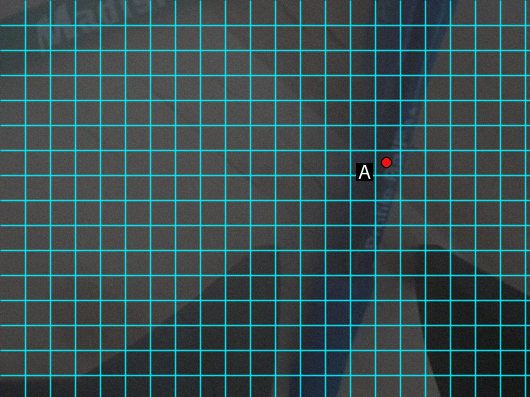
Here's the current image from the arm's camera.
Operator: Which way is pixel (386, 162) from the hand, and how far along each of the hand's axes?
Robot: right 0.4cm, up 2.6cm and back 0.8cm
